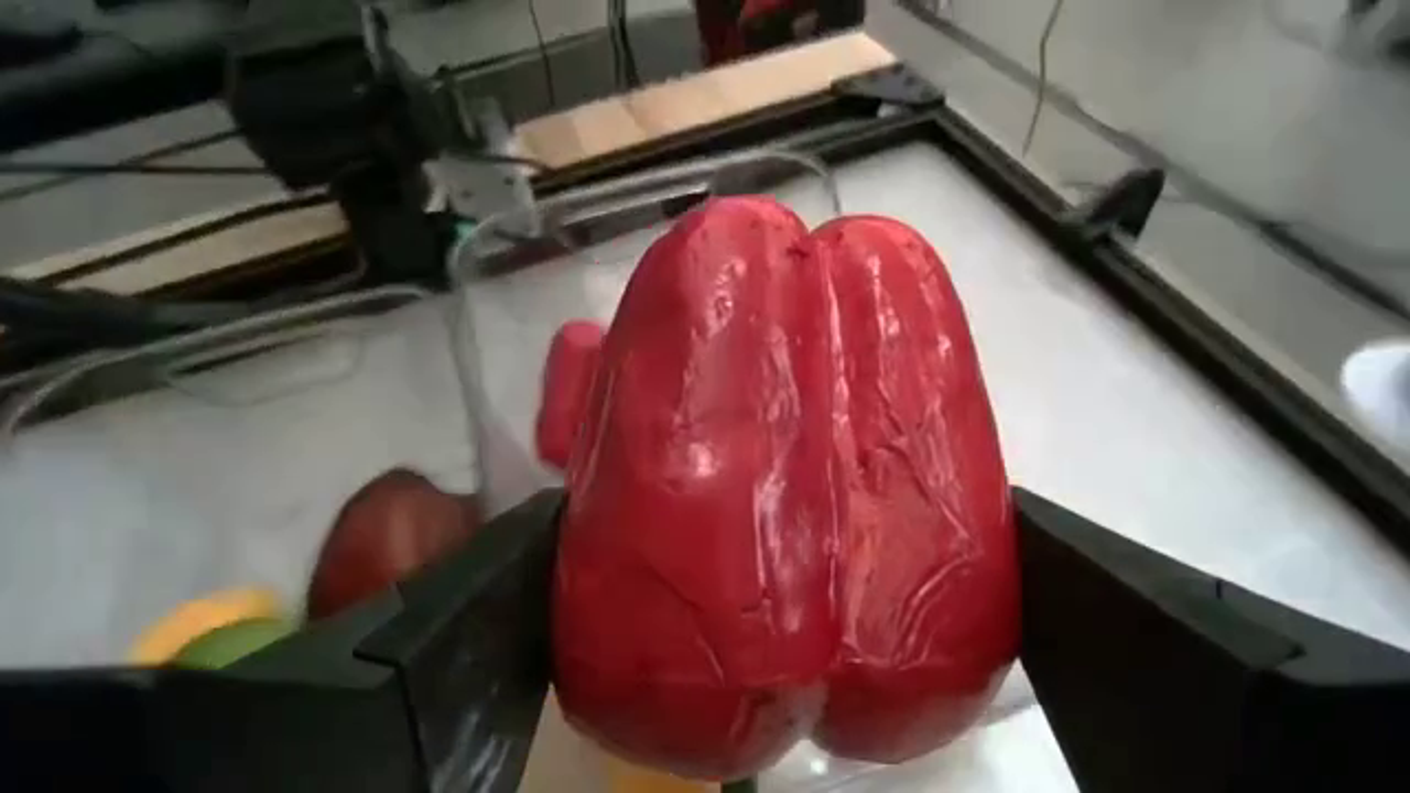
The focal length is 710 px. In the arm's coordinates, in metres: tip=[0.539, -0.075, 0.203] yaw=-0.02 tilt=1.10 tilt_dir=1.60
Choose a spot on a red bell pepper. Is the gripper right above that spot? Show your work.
Red bell pepper: at (783, 474)
Going straight down, the gripper lands at: (782, 518)
Error right in the image ≈ 0.000 m
Error up in the image ≈ -0.010 m (measured parallel to the ground, though from here the point appears above the landing spot)
Image right, in the arm's axes = (cos(yaw), sin(yaw)) = (cos(-0.02), sin(-0.02)) = (1.000, -0.020)
Image up, in the arm's axes = (-sin(yaw), cos(yaw)) = (0.020, 1.000)
Move = error right × image right + error up × image up = 0.000 × (1.000, -0.020) + (-0.010) × (0.020, 1.000) = (0.000, -0.010) m
Goal = tip + move = (0.539, -0.075) + (0.000, -0.010) = (0.539, -0.085) m
Length of the move = √(0.000² + (-0.010)²) = 0.010 m
Lined up (within 0.02 m)? 0.010 < 0.02, so yes
